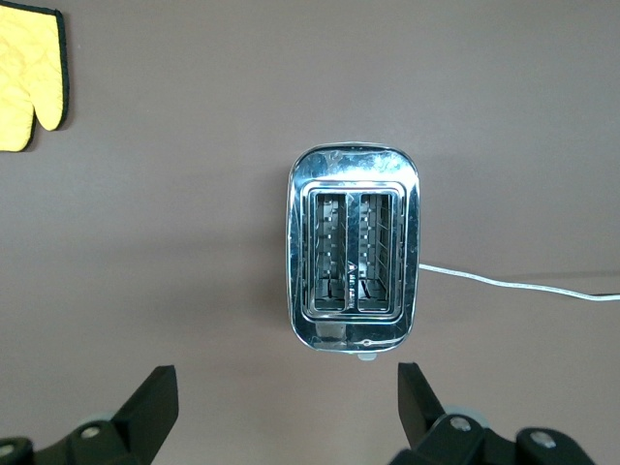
Estimate how much forward motion is left before the fingertips draw even with the toaster near (354, 247). In inches, please. No need to be exact. Return JSON.
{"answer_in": 11}
Quick one: is the toaster near (354, 247) leftward of the tool tip? Return JSON.
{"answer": false}
In the robot's wrist image, does the tool tip move up or down to aim at the toaster near (354, 247)? Return JSON.
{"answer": "up"}
